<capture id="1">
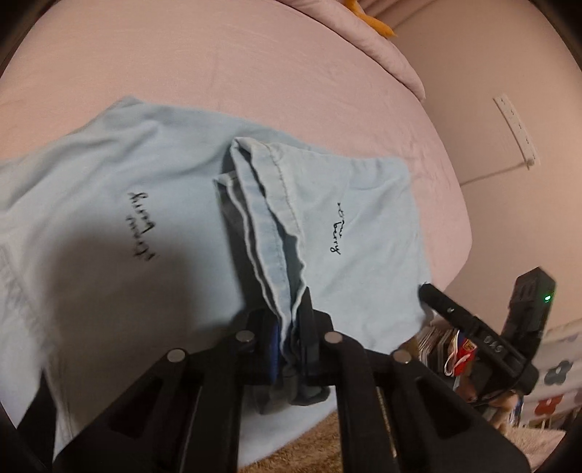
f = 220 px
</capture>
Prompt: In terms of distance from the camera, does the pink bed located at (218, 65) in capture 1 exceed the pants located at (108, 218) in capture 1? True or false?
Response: True.

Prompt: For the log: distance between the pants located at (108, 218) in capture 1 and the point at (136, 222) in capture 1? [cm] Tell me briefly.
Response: About 1.5 cm, straight-line.

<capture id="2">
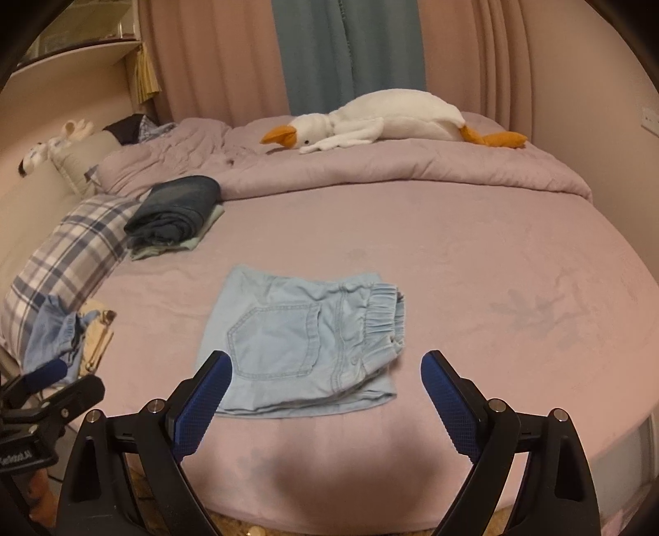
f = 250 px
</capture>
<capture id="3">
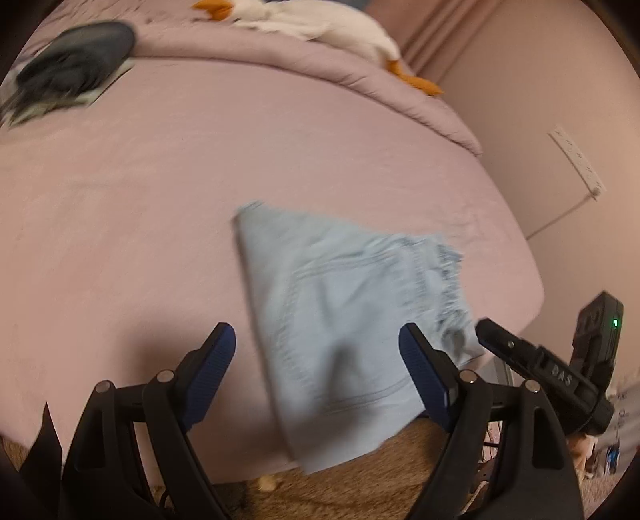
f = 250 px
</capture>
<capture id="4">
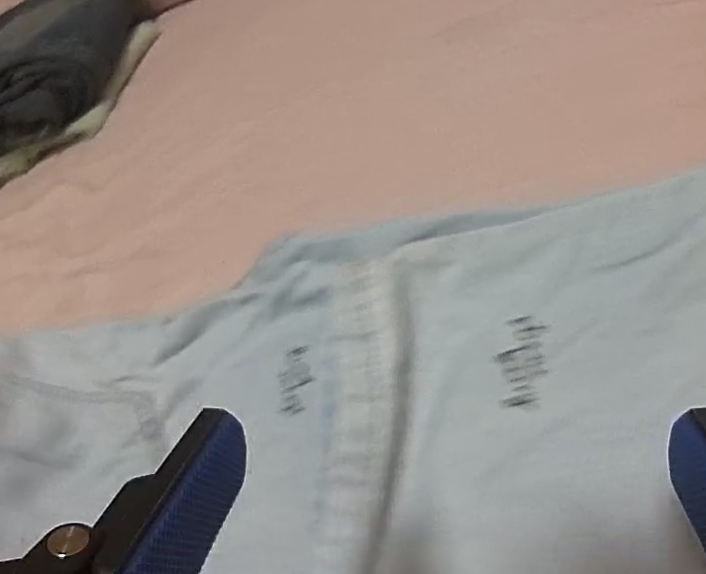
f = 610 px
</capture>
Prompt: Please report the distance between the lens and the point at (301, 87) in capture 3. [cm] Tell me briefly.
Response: 40.6 cm.

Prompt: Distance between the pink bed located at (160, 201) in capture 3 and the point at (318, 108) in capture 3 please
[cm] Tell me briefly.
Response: Somewhere around 32.8 cm.

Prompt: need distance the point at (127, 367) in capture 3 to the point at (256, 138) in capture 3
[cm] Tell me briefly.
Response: Around 27.3 cm.

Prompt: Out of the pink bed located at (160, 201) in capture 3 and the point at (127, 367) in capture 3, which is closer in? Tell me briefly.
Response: Pretty sure it's the point at (127, 367) in capture 3.

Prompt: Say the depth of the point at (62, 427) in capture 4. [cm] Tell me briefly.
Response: Close to 27.8 cm.

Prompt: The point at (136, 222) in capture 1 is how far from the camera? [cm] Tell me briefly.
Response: It's 8.5 cm away.

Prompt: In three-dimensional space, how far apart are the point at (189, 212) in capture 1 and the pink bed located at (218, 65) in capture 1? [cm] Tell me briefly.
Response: Somewhere around 13.5 cm.

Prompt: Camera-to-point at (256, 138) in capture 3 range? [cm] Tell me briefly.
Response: It's 26.6 cm away.

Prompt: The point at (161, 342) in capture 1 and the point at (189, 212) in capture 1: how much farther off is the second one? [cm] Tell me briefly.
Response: 2.1 cm.

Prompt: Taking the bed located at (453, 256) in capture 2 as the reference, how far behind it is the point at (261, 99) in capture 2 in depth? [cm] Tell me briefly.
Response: I'd say 74.3 cm.

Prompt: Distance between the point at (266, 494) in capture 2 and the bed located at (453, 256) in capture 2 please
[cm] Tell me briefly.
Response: Just about 40.6 cm.

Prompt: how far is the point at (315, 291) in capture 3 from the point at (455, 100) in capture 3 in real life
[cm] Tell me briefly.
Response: Roughly 167.1 cm in a straight line.

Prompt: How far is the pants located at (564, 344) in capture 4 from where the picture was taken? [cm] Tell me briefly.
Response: 20.1 cm.

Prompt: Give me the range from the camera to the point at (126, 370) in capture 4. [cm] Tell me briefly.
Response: 29.0 cm from the camera.

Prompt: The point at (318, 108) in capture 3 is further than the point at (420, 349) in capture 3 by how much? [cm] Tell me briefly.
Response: Something like 28.9 cm.

